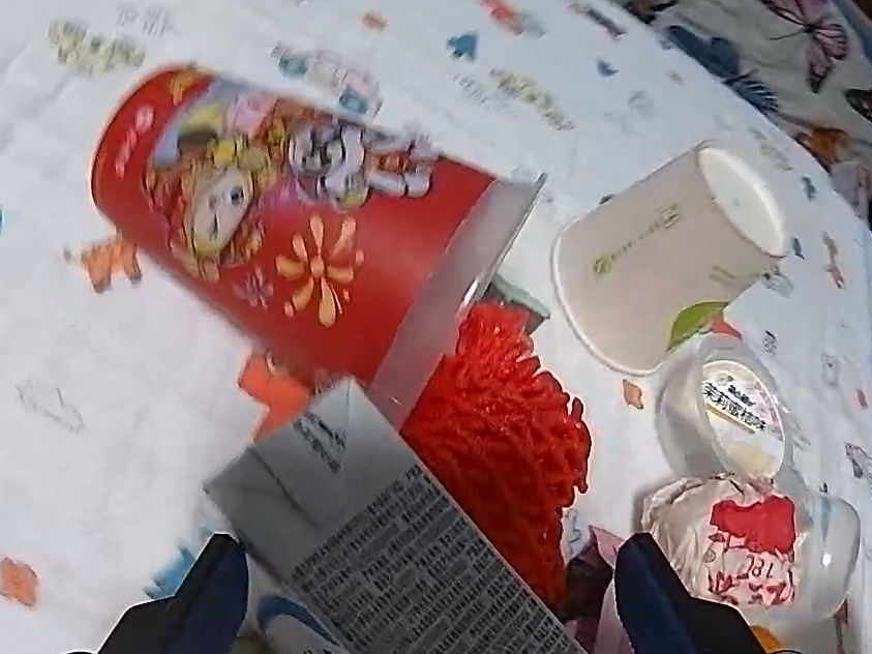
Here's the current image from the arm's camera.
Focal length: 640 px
<question>Is the red printed paper tub more than 0.05 meters wide, edge to edge? Answer in JSON.</question>
<answer>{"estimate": true}</answer>
<question>Can you tell how far the red printed paper tub is from the camera in metres? Answer in JSON.</question>
<answer>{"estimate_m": 0.141}</answer>
<question>Using depth, how far is the white cup at column 697, row 229 from the red printed paper tub at column 347, row 243 in metres? Answer in JSON.</question>
<answer>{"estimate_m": 0.129}</answer>
